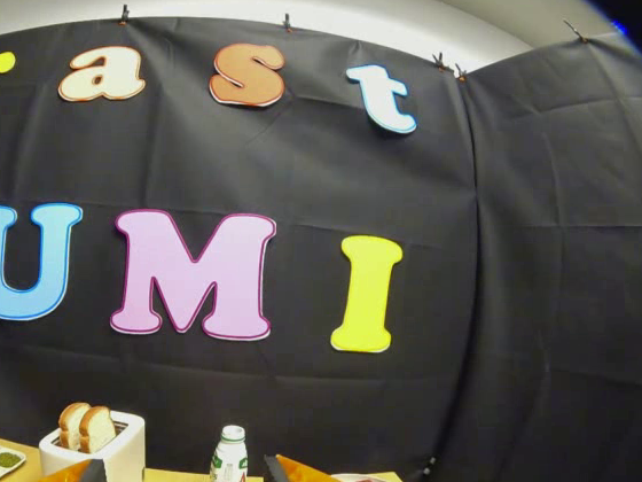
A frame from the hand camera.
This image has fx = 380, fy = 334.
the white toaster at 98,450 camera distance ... 0.39 m
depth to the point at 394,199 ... 1.00 m
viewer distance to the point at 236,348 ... 0.78 m
